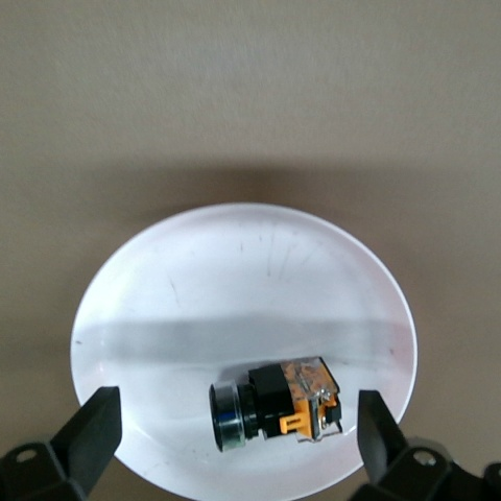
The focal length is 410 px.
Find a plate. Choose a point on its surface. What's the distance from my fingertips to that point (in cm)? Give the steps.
Where the fingertips would meet: pixel (243, 399), depth ≈ 16.4 cm
Plate: pixel (227, 289), depth ≈ 22.1 cm
Ahead = object depth − fingertip depth = 22.1 − 16.4 = 5.7 cm
Right of the fingertips ≈ -1.3 cm
Down from the fingertips ≈ -3.9 cm
Straight-line distance = √(ahead² + right² + down²) = √(5.7² + (-1.3)² + (-3.9)²) = 7.0 cm
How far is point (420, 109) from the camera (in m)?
0.199
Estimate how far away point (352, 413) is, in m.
0.240
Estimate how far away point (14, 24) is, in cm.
18.3
